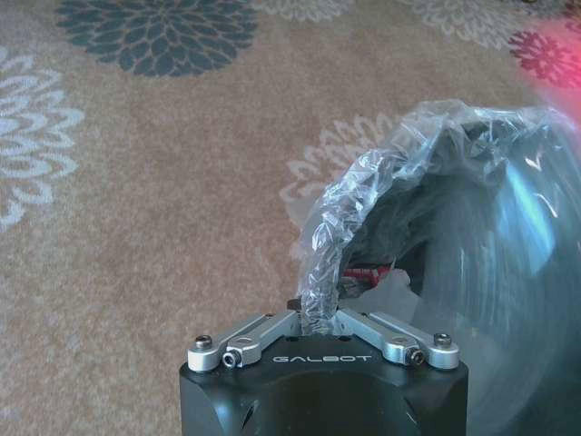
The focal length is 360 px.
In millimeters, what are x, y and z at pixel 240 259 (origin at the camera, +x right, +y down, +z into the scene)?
(-71, 50, 492)

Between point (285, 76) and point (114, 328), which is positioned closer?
point (114, 328)

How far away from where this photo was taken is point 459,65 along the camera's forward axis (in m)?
0.81

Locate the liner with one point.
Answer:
(363, 194)

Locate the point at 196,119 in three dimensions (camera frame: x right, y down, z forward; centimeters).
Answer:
(-15.9, -17.3, 59.4)

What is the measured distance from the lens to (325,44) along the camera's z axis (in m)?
0.76

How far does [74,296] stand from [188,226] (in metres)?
0.16

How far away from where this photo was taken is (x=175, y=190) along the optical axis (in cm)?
52.4

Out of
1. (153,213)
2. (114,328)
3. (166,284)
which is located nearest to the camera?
(114,328)

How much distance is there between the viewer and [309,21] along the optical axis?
0.79 metres

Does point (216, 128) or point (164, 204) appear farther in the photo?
point (216, 128)

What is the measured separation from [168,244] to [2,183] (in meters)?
0.24

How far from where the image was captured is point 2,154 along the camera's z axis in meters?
0.50

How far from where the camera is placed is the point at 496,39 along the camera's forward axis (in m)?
0.90

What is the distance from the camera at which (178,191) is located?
1.720 feet

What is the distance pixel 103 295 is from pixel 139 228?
0.322ft

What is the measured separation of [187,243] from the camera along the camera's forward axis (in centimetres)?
48.8

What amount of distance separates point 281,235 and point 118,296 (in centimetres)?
22.7
